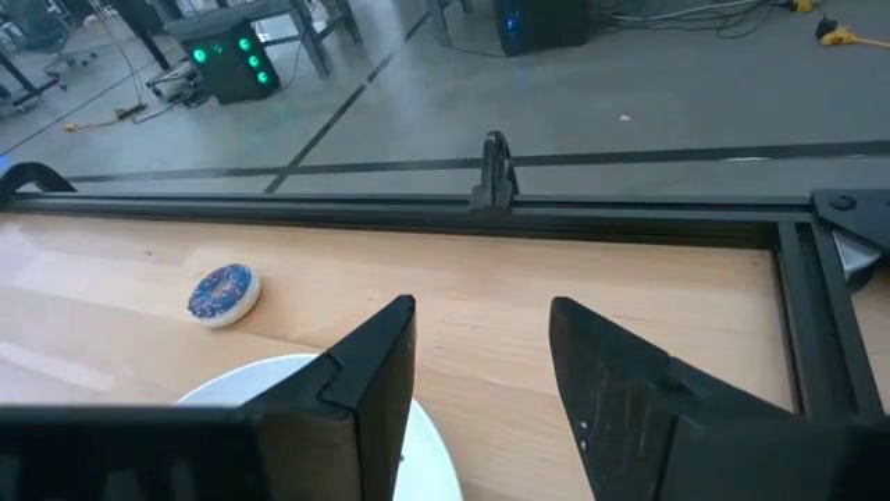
Q: How far must I push the gripper forward so the fingertips line up with the donut?
A: Approximately 0.181 m
Q: For alignment with the donut, is a left correction of the hand required? Yes or no?
A: Yes
Q: Can you tell me the distance from the gripper's fingers to the small plate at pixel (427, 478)?
A: Approximately 0.094 m
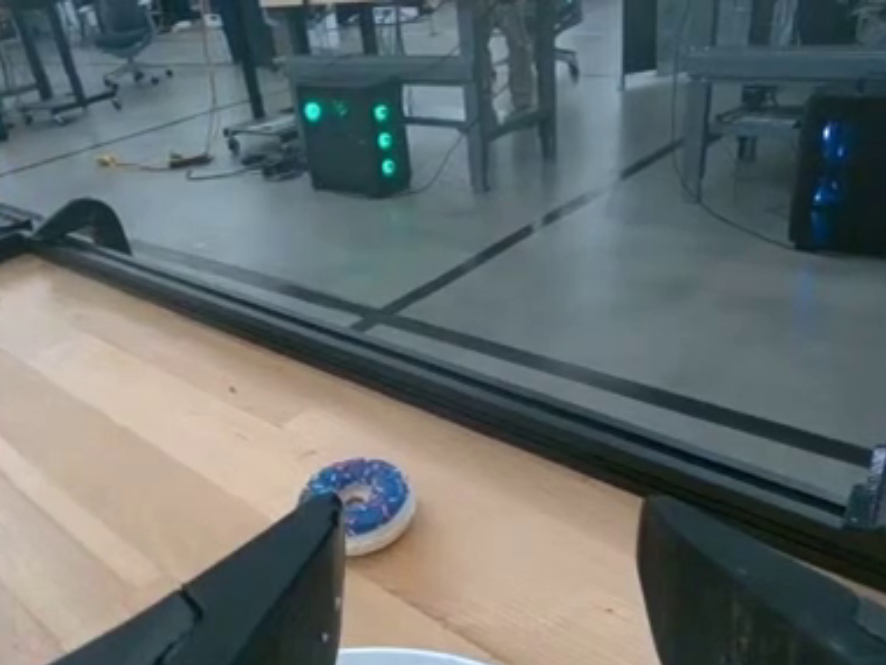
Q: How far must I push the gripper forward so the fingertips line up with the tiny blue sprinkled donut at pixel (364, 481)?
A: Approximately 0.193 m
Q: For alignment with the tiny blue sprinkled donut at pixel (364, 481), is a left correction of the hand required? Yes or no?
A: Yes
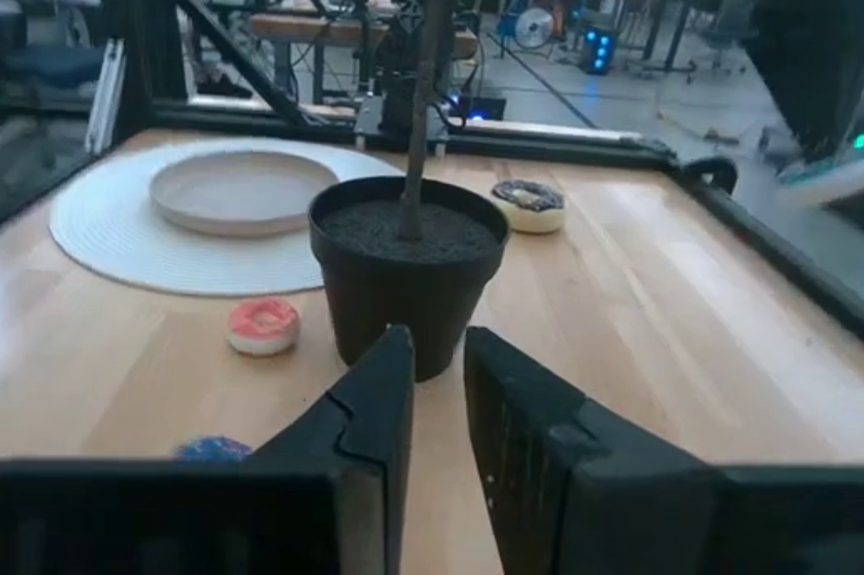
Q: How far must I push the gripper forward so the fingertips line up with the plant pot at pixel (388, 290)?
A: Approximately 0.171 m
